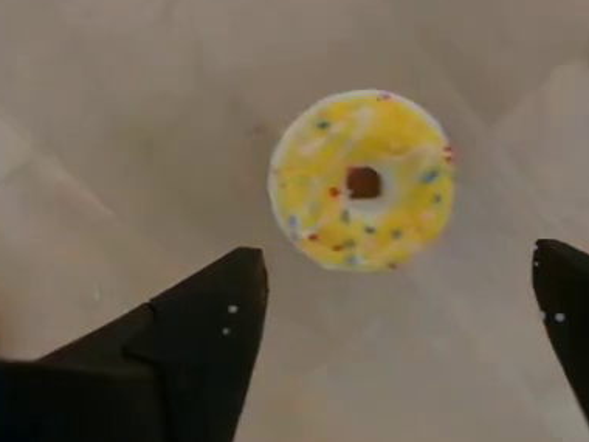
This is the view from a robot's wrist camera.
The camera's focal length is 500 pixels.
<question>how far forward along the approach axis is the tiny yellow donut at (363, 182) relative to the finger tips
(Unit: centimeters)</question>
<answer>Approx. 2.4 cm.</answer>
